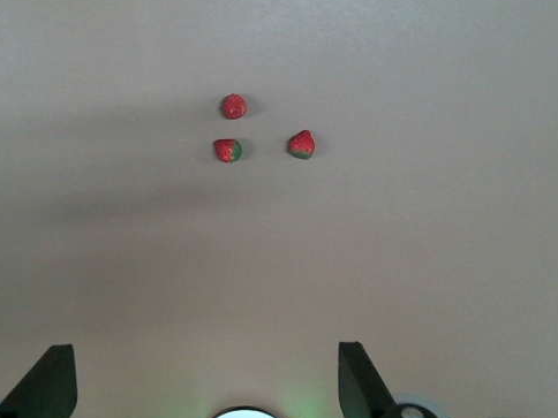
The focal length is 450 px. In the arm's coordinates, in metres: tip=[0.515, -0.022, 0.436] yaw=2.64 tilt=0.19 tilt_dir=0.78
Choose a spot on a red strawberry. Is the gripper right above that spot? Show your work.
Red strawberry: at (301, 145)
Where the gripper would land: (243, 132)
Error right in the image ≈ 0.075 m
Error up in the image ≈ -0.014 m
Image right, in the arm's axes = (cos(yaw), sin(yaw)) = (cos(2.64), sin(2.64)) = (-0.877, 0.481)
Image up, in the arm's axes = (-sin(yaw), cos(yaw)) = (-0.481, -0.877)
Move = error right × image right + error up × image up = 0.075 × (-0.877, 0.481) + (-0.014) × (-0.481, -0.877) = (-0.059, 0.048) m
New position = tip + move = (0.515, -0.022) + (-0.059, 0.048) = (0.456, 0.026) m
Distance to move = √((-0.059)² + 0.048²) = 0.076 m
Lined up (within 0.02 m)? 0.076 ≥ 0.02, so no
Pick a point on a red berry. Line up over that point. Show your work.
Red berry: at (232, 105)
Where the gripper would land: (243, 132)
Error right in the image ≈ -0.013 m
Error up in the image ≈ 0.037 m
Image right, in the arm's axes = (cos(yaw), sin(yaw)) = (cos(2.64), sin(2.64)) = (-0.877, 0.481)
Image up, in the arm's axes = (-sin(yaw), cos(yaw)) = (-0.481, -0.877)
Move = error right × image right + error up × image up = -0.013 × (-0.877, 0.481) + 0.037 × (-0.481, -0.877) = (-0.006, -0.039) m
New position = tip + move = (0.515, -0.022) + (-0.006, -0.039) = (0.509, -0.061) m
Distance to move = √((-0.006)² + (-0.039)²) = 0.039 m
Already lined up (within 0.02 m)? 0.039 ≥ 0.02, so no
